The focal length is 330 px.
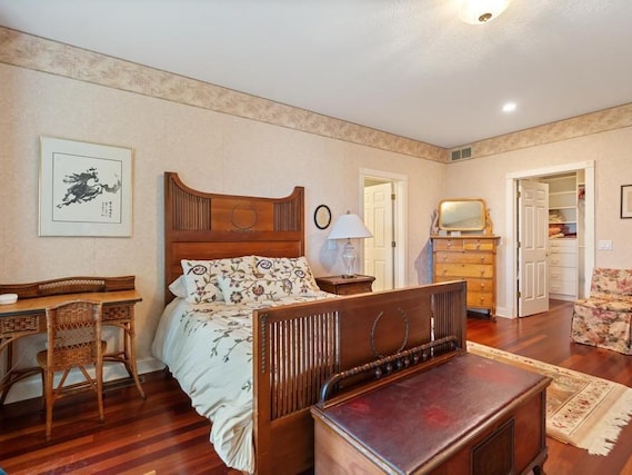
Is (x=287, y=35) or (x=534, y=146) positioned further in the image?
(x=534, y=146)

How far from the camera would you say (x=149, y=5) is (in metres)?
2.11

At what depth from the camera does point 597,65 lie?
9.30 feet

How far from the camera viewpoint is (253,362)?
138 centimetres

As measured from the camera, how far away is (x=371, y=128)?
4511 mm

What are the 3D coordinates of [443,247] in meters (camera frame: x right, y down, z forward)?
(1.95, 0.16, 5.02)

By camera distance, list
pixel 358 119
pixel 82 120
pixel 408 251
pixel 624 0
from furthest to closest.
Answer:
pixel 408 251 > pixel 358 119 > pixel 82 120 > pixel 624 0

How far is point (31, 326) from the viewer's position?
6.82 feet

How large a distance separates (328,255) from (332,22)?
2489 mm

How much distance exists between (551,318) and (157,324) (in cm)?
518

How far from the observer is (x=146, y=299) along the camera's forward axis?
286cm

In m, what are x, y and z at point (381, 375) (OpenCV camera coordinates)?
(0.34, 0.71, 1.68)

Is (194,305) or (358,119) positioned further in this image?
(358,119)

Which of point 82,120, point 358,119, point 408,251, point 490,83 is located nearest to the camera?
point 82,120

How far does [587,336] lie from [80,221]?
5.09 m

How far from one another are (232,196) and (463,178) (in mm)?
3875

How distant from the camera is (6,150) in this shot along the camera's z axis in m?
2.33

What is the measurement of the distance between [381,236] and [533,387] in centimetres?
370

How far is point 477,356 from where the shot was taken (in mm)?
2022

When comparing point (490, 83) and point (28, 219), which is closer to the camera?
point (28, 219)

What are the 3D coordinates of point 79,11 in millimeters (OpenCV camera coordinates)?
(-1597, -1519, 2176)

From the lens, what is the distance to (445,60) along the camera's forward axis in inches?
108

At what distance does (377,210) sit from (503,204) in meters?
1.84
